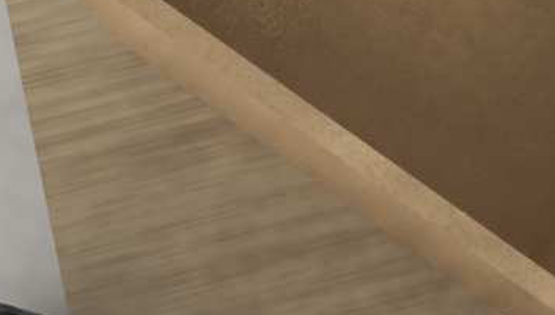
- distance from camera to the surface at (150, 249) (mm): 631
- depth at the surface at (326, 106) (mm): 632
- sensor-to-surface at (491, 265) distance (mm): 404
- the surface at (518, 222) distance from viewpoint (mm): 620
